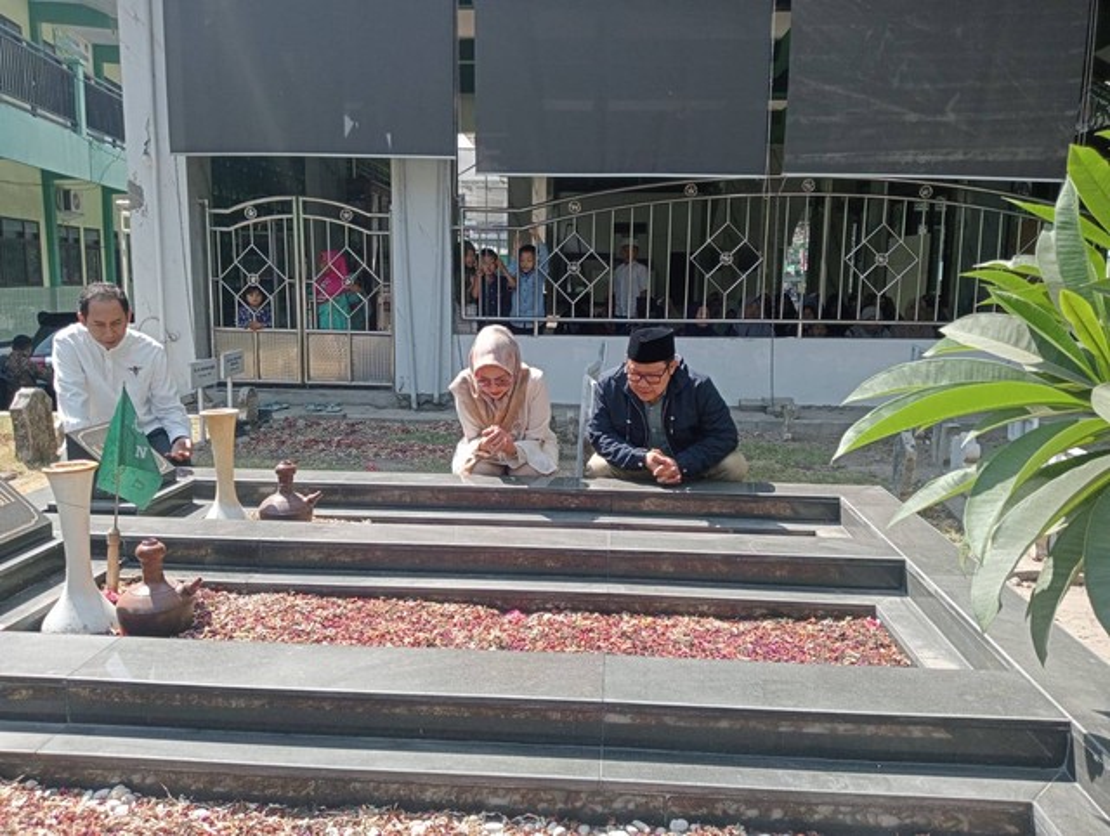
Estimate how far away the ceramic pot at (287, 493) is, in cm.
400.4
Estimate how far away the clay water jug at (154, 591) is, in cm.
298.6
